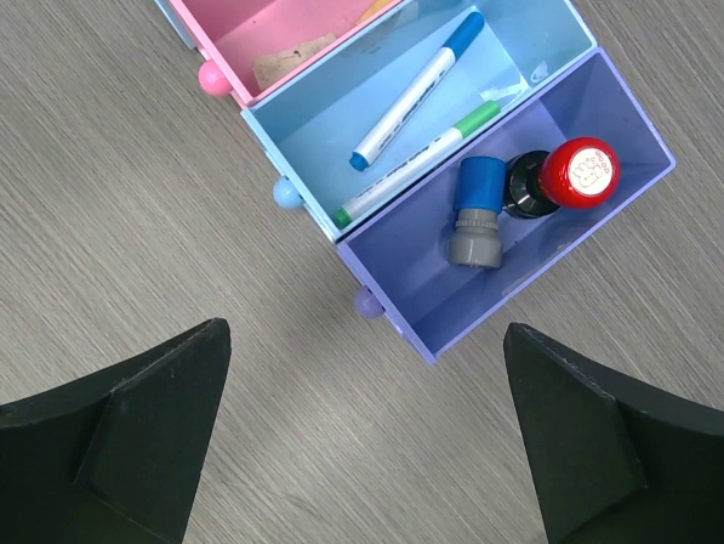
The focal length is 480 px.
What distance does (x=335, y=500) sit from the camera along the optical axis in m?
0.30

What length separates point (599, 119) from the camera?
0.27m

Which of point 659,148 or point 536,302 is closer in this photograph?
point 659,148

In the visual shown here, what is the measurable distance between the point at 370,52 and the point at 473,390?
0.702ft

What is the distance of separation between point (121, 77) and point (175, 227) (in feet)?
0.32

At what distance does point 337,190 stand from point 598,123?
158mm

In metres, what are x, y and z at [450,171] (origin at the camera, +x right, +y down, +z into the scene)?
(0.056, -0.064, 0.301)

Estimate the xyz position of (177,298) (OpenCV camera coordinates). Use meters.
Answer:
(-0.114, 0.016, 0.295)

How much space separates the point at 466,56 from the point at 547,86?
0.08 m

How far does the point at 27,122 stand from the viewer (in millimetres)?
288

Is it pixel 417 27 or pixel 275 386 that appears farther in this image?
pixel 275 386

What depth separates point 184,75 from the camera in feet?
0.96

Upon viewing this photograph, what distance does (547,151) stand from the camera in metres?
0.30

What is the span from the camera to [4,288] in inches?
11.35

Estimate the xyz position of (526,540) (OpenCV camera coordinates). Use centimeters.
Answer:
(11.1, 18.0, 31.1)

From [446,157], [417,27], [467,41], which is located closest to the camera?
[446,157]

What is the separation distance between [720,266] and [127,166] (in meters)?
0.40

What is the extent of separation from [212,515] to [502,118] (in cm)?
29.0

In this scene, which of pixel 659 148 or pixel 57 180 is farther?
pixel 57 180

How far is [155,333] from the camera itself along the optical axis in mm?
294

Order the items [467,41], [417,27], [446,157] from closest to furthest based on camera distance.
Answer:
[446,157] < [417,27] < [467,41]

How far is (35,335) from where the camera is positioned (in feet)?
0.95

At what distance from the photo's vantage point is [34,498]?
6.5 centimetres
